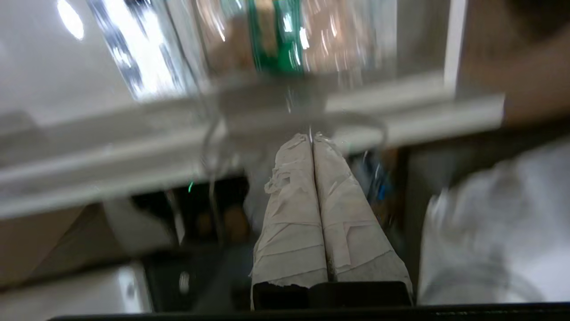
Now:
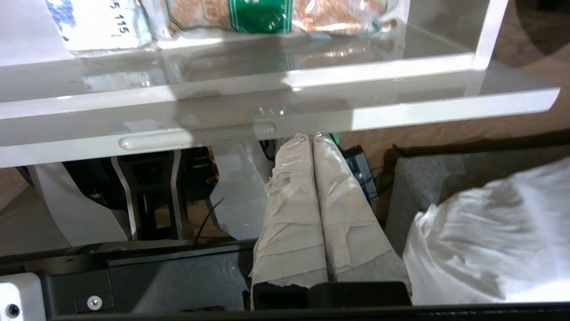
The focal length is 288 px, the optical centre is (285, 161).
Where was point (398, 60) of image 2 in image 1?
[387, 92]
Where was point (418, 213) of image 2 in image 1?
[430, 205]
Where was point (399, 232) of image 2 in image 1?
[416, 225]
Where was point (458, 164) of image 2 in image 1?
[465, 157]
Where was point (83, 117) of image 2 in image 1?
[164, 154]
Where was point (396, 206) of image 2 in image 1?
[412, 201]
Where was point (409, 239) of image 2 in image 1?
[425, 232]
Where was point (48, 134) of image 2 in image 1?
[146, 169]
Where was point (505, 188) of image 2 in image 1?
[508, 177]
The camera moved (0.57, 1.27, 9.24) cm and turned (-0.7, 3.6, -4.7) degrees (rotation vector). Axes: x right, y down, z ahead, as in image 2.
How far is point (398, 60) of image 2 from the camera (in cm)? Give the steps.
In image 1: (387, 92)
Lens distortion: small
Without the rotation = (387, 92) rotated by (0.7, -3.6, 4.7) degrees = (373, 97)
Disparity in y = 97 − 60 = 37 px
Pixels from centre = 97 − 161 = -64 px
Depth = (focal length × move down − pixels from centre × move ahead) ÷ disparity = (288 × 1.27 − (-64) × 9.24) ÷ 37 = (365.76 − (-591.36)) ÷ 37 = 957.12 ÷ 37 = 25.9 cm
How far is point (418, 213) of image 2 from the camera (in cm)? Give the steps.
In image 1: (430, 205)
Lens distortion: small
Without the rotation = (430, 205) rotated by (0.7, -3.6, 4.7) degrees = (404, 211)
Disparity in x = 404 − 418 = -14 px
Pixels from centre = 404 − 285 = 119 px
Depth = (focal length × move right − pixels from centre × move ahead) ÷ disparity = (288 × 0.57 − 119 × 9.24) ÷ (-14) = (164.16 − 1099.56) ÷ (-14) = -935.4 ÷ (-14) = 66.8 cm
